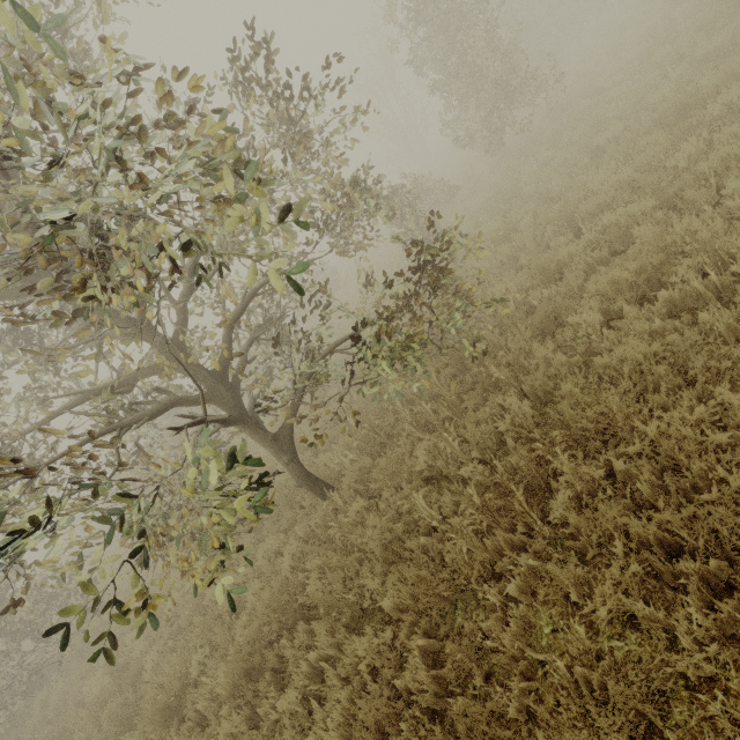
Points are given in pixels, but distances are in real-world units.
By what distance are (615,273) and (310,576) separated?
603 centimetres

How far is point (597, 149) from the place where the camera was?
8977 millimetres

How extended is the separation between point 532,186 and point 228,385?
9419 mm

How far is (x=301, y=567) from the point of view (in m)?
6.19

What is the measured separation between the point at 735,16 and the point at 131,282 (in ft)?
44.4

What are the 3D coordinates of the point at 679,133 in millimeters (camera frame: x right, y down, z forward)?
(5153, -3939, 6164)

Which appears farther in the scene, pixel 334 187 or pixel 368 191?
pixel 368 191

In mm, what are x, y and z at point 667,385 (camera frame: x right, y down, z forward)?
(2941, 154, 3654)

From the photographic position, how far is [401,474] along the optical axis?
5633mm

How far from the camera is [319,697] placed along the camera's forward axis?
14.6 ft

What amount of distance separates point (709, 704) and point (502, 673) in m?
1.43

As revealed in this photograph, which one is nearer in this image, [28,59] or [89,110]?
[89,110]

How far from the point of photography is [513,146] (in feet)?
48.4

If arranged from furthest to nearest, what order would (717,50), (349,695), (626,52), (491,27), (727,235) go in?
(626,52)
(491,27)
(717,50)
(727,235)
(349,695)

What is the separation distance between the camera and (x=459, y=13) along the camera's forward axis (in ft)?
42.8

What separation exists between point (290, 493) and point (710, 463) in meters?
6.73

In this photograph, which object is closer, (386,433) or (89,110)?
(89,110)

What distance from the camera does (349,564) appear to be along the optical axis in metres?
5.22

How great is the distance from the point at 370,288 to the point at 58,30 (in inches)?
201

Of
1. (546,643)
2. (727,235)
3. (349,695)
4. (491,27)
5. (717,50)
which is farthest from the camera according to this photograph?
(491,27)

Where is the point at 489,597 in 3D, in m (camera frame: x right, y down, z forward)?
(1.12, 2.13, 3.47)

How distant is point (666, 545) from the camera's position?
3.00 m

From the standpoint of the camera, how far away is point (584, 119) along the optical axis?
10945mm
